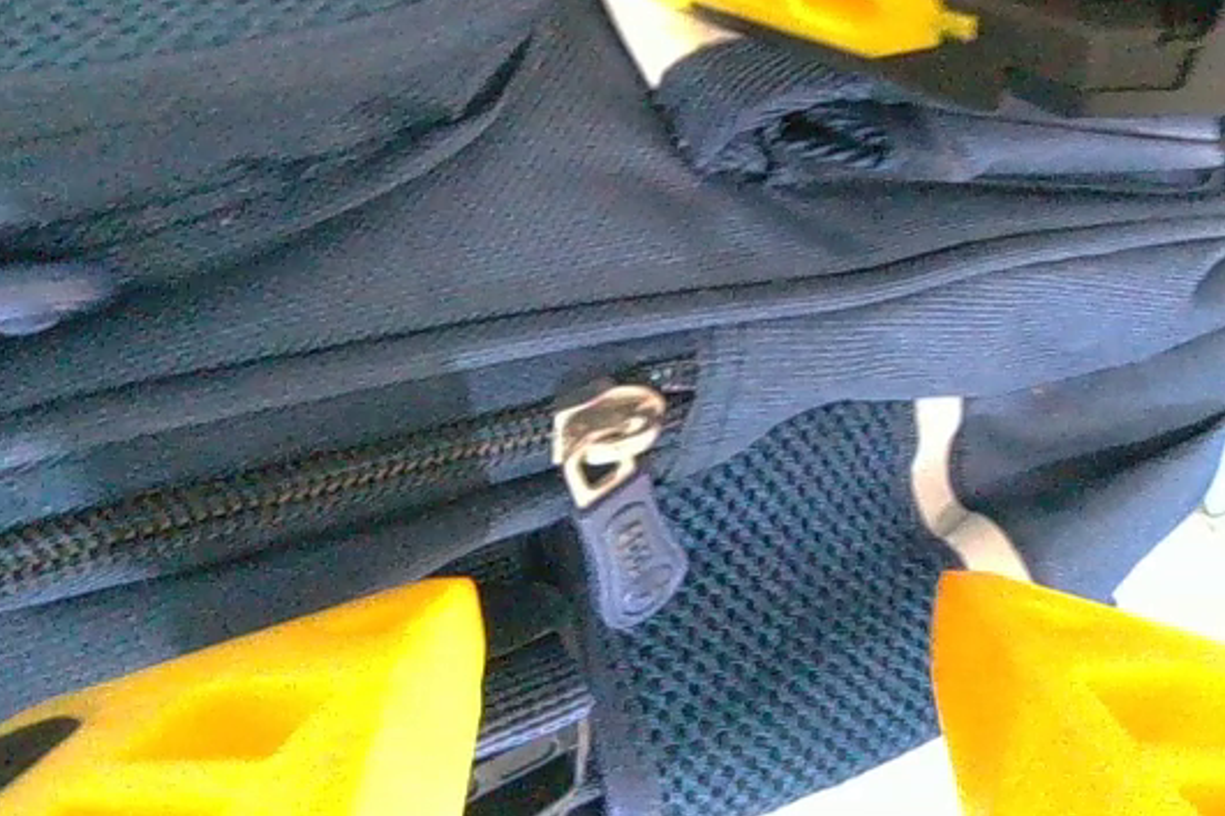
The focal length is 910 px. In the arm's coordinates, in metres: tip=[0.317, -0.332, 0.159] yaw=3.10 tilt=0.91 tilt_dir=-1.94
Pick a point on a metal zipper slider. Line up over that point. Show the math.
Metal zipper slider: pixel (604, 516)
Where the gripper would land: (585, 637)
Error right in the picture ≈ -0.005 m, after correcting for the viewing angle (in raw pixels, the point is right of the landing spot)
Error up in the picture ≈ 0.014 m
Picture right, in the arm's axes = (cos(yaw), sin(yaw)) = (cos(3.10), sin(3.10)) = (-0.999, 0.042)
Picture up, in the arm's axes = (-sin(yaw), cos(yaw)) = (-0.042, -0.999)
Move = error right × picture right + error up × picture up = -0.005 × (-0.999, 0.042) + 0.014 × (-0.042, -0.999) = (0.004, -0.014) m
Goal = tip + move = (0.317, -0.332) + (0.004, -0.014) = (0.321, -0.346) m
Length of the move = √(0.004² + (-0.014)²) = 0.015 m
Lined up to begin with (within 0.02 m)? 0.015 < 0.02, so yes
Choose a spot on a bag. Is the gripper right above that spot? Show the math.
Bag: pixel (297, 88)
Where the gripper would land: (585, 637)
Error right in the picture ≈ -0.046 m
Error up in the picture ≈ 0.044 m
Picture right, in the arm's axes = (cos(yaw), sin(yaw)) = (cos(3.10), sin(3.10)) = (-0.999, 0.042)
Picture up, in the arm's axes = (-sin(yaw), cos(yaw)) = (-0.042, -0.999)
Move = error right × picture right + error up × picture up = -0.046 × (-0.999, 0.042) + 0.044 × (-0.042, -0.999) = (0.044, -0.046) m
Goal = tip + move = (0.317, -0.332) + (0.044, -0.046) = (0.361, -0.378) m
Length of the move = √(0.044² + (-0.046)²) = 0.064 m
Lined up (within 0.02 m)? 0.064 ≥ 0.02, so no
